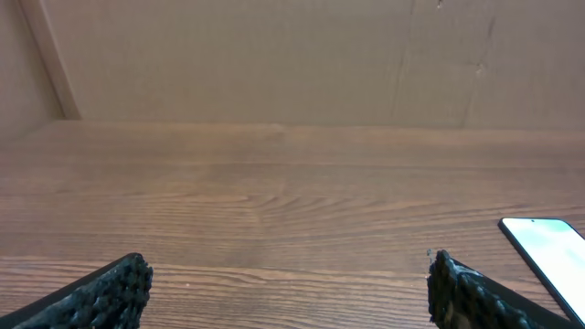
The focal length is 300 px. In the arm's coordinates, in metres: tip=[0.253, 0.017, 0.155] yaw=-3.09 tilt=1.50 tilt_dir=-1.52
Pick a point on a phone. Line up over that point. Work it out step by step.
Phone: pixel (547, 241)
Going straight down, the gripper lands: below the image
Error right in the image ≈ 0.282 m
Error up in the image ≈ 0.172 m
Image right, in the arm's axes = (cos(yaw), sin(yaw)) = (cos(-3.09), sin(-3.09)) = (-0.999, -0.052)
Image up, in the arm's axes = (-sin(yaw), cos(yaw)) = (0.052, -0.999)
Move = error right · image right + error up · image up = 0.282 · (-0.999, -0.052) + 0.172 · (0.052, -0.999) = (-0.273, -0.186) m
New position = tip + move = (0.253, 0.017) + (-0.273, -0.186) = (-0.020, -0.169) m
Distance to move = √((-0.273)² + (-0.186)²) = 0.330 m
Lined up before moving (within 0.02 m)? 0.330 ≥ 0.02, so no
